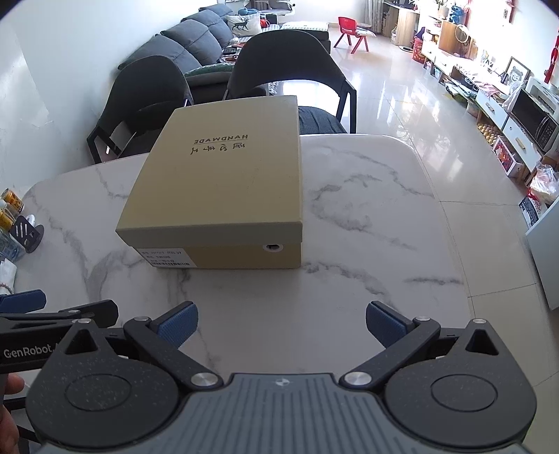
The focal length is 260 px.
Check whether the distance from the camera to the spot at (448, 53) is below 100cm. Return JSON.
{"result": false}
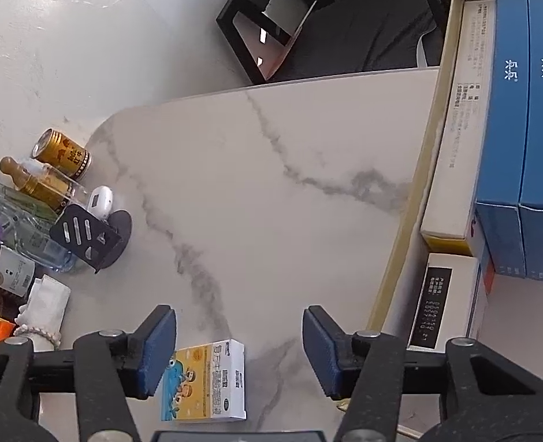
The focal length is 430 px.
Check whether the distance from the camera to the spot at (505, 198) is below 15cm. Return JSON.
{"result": false}
